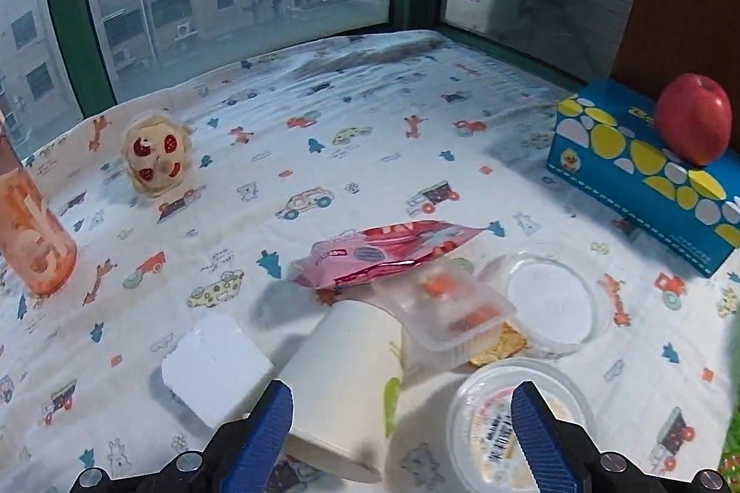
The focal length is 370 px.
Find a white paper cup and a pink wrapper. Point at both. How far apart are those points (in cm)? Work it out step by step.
White paper cup: at (344, 375), depth ≈ 17.2 cm
Pink wrapper: at (351, 258), depth ≈ 23.5 cm
Offset across the image ≈ 6.1 cm
Depth offset = 23.5 - 17.2 = 6.3 cm
Distance = √(offset across the image² + depth offset²) = √(6.1² + 6.3²) = 8.8 cm
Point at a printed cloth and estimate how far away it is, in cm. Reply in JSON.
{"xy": [324, 138], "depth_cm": 38.3}
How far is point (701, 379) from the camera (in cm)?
22.1
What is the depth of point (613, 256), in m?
0.30
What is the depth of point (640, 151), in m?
0.27
